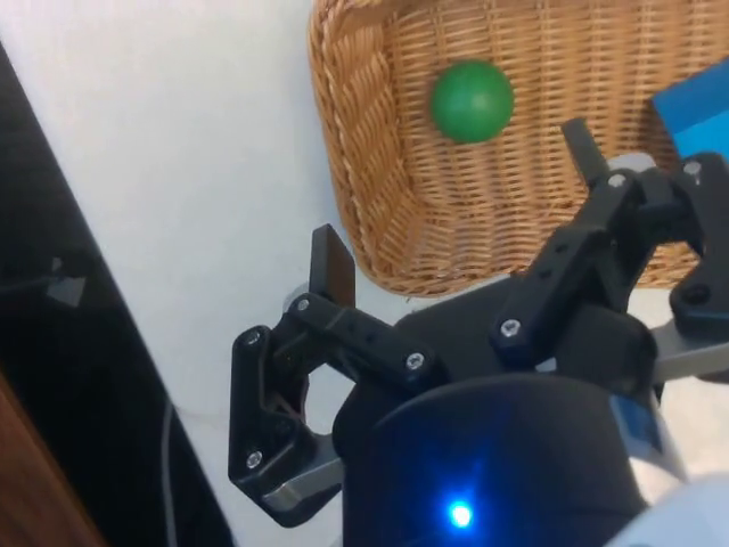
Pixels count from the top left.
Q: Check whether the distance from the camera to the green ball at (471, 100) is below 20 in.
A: yep
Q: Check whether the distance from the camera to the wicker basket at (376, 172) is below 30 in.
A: yep
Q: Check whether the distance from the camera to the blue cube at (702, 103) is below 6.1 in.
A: nope
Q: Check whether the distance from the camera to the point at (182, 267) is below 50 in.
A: yep
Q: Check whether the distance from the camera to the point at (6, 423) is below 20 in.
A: nope
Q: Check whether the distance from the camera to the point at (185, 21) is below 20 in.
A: yep
